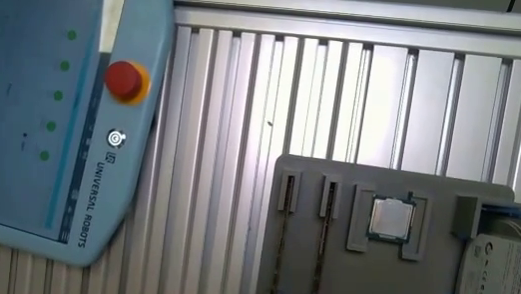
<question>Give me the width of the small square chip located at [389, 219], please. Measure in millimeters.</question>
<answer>Maybe 33 mm.</answer>
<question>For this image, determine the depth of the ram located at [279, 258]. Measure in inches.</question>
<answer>Roughly 13.9 in.</answer>
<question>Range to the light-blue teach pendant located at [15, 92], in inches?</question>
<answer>Roughly 14.0 in from the viewpoint.</answer>
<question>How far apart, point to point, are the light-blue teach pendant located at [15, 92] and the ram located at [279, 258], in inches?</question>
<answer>About 11.2 in apart.</answer>
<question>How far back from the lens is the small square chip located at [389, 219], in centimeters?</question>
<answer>It's 33.4 cm away.</answer>
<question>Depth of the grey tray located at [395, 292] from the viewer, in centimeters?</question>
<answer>34.6 cm or so.</answer>
